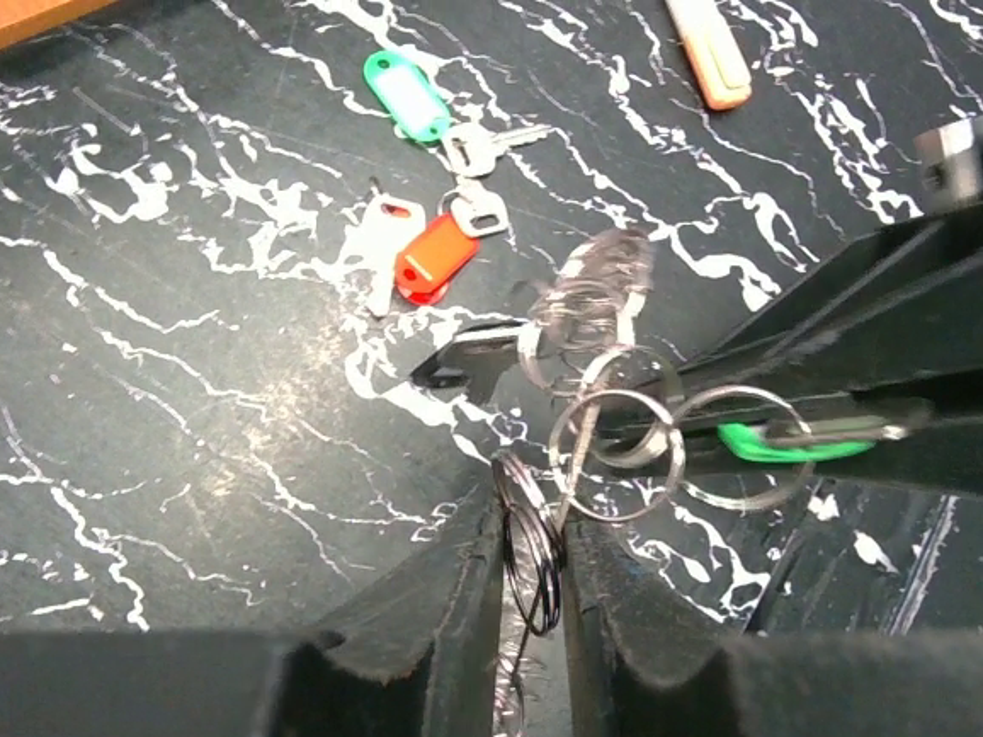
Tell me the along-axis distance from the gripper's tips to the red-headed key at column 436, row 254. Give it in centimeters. ~17.2 cm
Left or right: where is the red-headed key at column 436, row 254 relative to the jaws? left
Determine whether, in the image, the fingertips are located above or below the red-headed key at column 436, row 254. below
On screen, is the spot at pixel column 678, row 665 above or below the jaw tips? below
